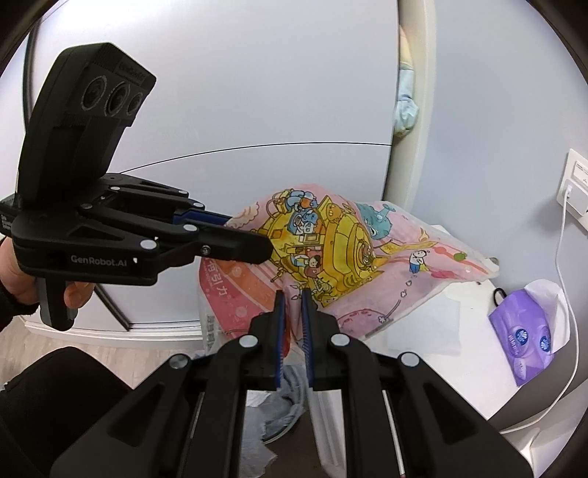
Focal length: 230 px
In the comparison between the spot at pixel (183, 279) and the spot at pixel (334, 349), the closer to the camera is the spot at pixel (334, 349).
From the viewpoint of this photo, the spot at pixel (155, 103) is 32.2 cm away.
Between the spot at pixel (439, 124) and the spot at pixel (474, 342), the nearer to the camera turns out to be the spot at pixel (474, 342).
